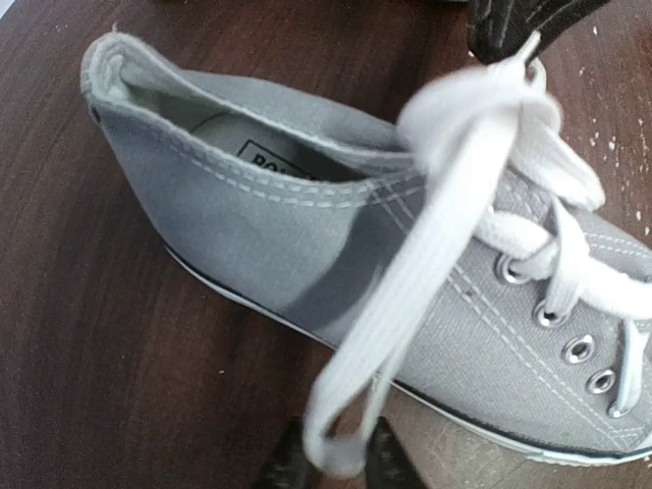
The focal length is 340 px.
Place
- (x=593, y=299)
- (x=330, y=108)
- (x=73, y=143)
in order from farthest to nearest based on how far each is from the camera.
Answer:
(x=73, y=143), (x=330, y=108), (x=593, y=299)

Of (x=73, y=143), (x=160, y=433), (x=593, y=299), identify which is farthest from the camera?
(x=73, y=143)

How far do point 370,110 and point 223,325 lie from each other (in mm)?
106

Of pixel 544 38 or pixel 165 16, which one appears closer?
pixel 544 38

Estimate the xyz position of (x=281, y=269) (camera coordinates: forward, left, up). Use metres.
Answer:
(0.078, 0.012, -0.003)

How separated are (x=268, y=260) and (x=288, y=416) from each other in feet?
0.22

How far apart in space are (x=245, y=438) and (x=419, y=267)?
0.10 metres

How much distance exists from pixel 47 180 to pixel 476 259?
195 mm

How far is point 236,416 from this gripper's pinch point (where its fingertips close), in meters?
0.04

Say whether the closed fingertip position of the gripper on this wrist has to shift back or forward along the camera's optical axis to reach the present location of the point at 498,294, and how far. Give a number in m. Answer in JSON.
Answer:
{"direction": "back", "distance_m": 0.022}

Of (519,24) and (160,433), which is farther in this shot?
(160,433)

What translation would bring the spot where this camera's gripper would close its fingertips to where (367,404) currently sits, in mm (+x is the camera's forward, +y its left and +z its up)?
(22, -11, -1)

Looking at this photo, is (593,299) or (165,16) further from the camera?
(165,16)

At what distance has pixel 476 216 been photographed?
60mm

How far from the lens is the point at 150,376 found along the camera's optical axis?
0.12 m

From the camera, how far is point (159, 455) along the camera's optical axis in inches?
4.34

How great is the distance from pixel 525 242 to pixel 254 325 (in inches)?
3.71

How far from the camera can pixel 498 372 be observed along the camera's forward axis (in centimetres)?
7.7

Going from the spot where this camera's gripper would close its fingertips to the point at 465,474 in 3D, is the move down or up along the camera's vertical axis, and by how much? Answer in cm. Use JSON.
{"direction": "down", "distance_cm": 3.3}

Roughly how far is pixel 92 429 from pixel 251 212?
128 millimetres

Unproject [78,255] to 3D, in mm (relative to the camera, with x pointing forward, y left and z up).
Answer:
(125, 115, 0)

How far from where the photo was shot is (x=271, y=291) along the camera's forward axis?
0.273 ft

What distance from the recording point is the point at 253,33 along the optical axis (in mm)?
148

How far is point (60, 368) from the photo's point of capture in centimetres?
11.6

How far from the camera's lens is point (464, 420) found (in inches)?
3.69

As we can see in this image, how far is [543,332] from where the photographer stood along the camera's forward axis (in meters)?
0.07

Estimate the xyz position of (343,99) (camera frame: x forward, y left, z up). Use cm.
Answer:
(13.9, -0.4, 6.8)
